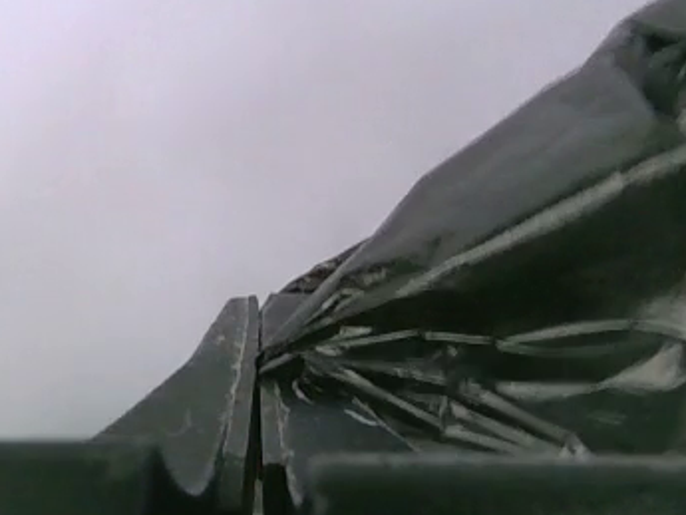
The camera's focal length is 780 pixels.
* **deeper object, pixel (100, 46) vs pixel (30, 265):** pixel (30, 265)
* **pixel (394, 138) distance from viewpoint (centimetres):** 52.8
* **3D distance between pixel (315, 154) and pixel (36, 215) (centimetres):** 18.1
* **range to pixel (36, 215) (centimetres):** 45.5
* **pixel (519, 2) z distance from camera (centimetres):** 48.6
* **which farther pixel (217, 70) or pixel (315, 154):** pixel (315, 154)
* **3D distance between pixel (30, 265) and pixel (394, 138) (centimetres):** 25.4
